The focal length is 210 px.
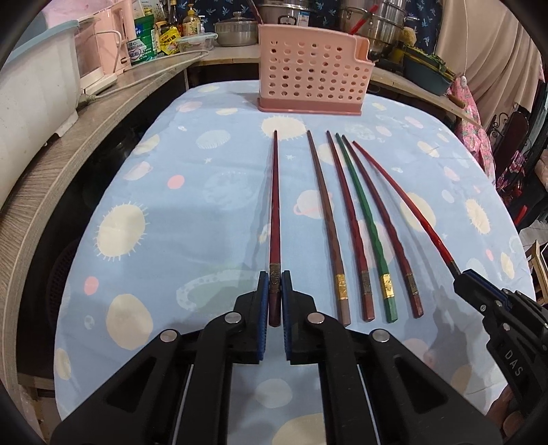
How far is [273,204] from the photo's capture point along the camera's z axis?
0.608ft

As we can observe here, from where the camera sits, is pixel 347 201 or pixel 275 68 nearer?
pixel 347 201

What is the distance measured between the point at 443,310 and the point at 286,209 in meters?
0.180

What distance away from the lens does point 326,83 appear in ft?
0.875

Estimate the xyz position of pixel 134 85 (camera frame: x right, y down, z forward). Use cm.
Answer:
(-25.4, -24.8, 25.8)

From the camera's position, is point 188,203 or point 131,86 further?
point 131,86

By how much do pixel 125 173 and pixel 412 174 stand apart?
374 mm

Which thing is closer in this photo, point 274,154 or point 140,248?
point 140,248

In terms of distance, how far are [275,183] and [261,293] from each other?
12.6cm

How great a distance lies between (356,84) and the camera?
0.272m

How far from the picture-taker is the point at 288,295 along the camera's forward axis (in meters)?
0.096

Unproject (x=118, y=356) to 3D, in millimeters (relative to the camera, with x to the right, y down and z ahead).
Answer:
(-121, 104, 103)

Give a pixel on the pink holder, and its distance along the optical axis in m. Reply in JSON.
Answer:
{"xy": [313, 70], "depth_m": 0.247}

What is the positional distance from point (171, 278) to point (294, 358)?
0.121 meters

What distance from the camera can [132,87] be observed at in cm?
25.3

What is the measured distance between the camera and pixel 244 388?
0.347 feet

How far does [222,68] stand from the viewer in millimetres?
478

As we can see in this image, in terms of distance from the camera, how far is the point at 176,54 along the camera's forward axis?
40.6 cm
